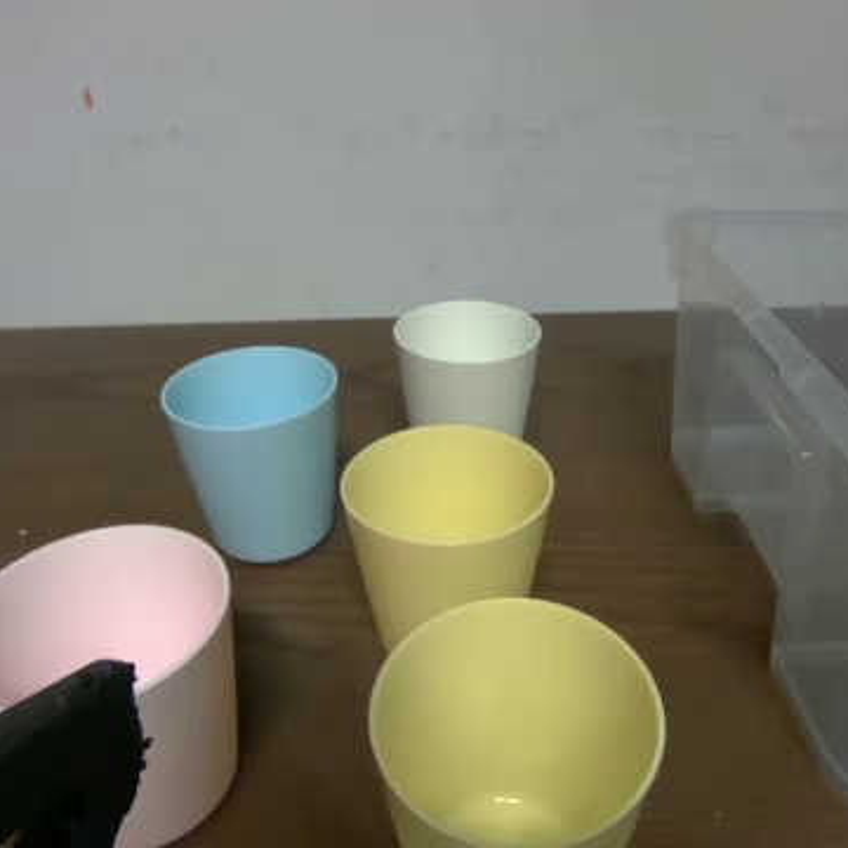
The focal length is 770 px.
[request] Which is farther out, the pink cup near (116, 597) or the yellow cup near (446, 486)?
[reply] the yellow cup
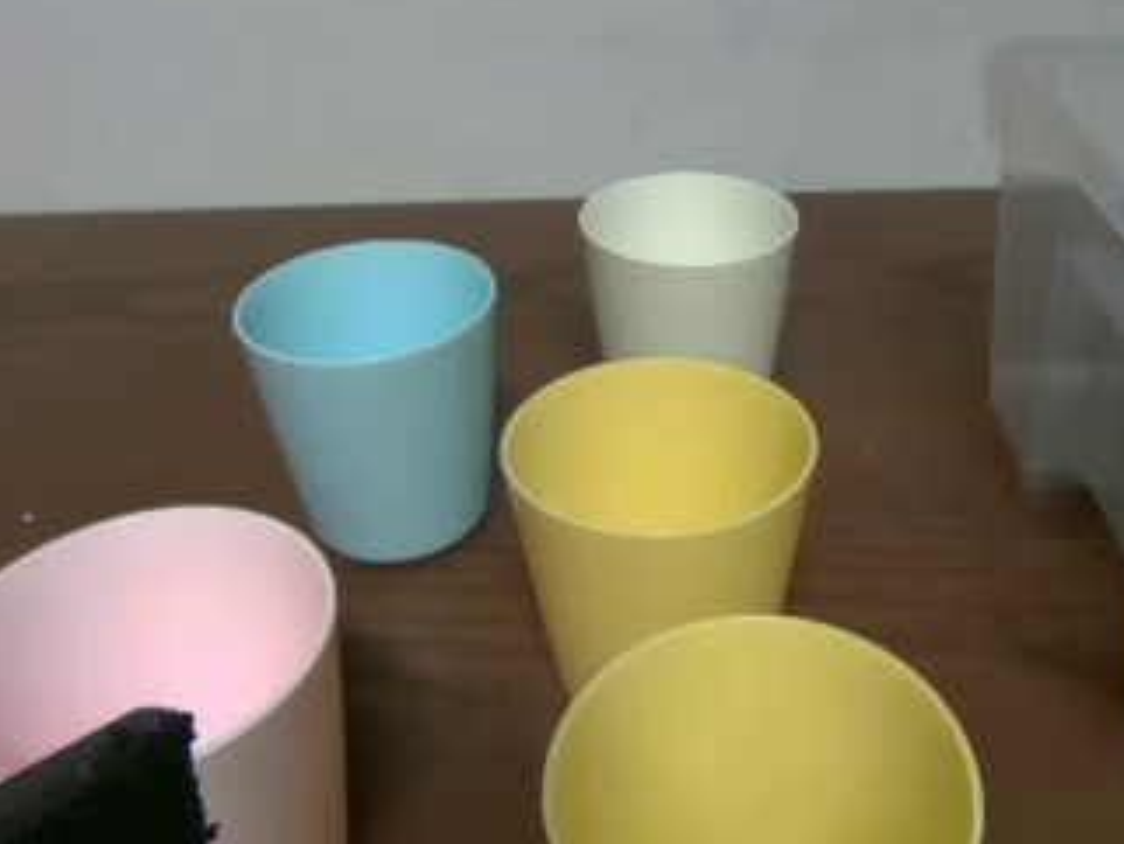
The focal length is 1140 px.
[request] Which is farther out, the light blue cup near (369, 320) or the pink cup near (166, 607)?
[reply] the light blue cup
